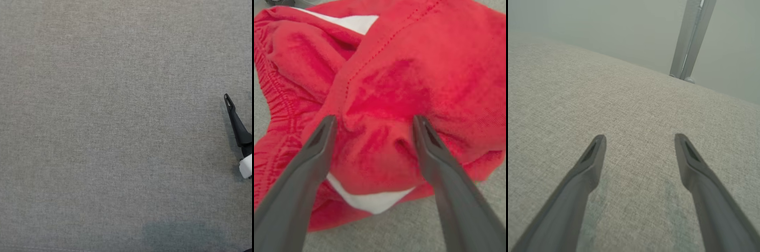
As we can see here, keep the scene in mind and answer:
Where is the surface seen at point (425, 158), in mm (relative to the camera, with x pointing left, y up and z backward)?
(-18, -13, -85)

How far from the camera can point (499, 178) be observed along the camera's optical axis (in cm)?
12.6

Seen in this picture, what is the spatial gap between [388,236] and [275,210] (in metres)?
0.074

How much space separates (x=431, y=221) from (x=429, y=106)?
0.065 metres

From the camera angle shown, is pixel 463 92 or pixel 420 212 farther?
pixel 420 212

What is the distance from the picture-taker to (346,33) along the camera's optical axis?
12.6 centimetres

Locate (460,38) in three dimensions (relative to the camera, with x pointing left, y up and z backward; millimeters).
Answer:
(-42, 46, -105)

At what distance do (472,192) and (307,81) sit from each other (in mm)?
101

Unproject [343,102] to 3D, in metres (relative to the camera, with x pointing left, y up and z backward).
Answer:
(0.019, 0.012, -0.101)

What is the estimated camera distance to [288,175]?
0.070m

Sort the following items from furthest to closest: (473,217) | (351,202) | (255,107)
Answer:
(255,107) → (351,202) → (473,217)

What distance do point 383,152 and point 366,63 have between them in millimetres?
47

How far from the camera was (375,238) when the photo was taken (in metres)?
0.114

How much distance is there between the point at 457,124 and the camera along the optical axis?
0.096 metres

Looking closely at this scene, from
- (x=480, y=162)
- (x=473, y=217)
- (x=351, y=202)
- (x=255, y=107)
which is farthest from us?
(x=255, y=107)

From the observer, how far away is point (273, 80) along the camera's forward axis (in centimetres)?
12.8

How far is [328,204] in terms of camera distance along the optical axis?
4.21 inches

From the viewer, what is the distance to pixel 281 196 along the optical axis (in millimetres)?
64

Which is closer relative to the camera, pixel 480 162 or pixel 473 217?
pixel 473 217

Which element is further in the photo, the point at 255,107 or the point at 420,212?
the point at 255,107

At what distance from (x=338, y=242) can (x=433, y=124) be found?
3.24 inches

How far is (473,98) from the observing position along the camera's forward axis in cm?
9.5

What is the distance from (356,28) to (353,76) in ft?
0.161
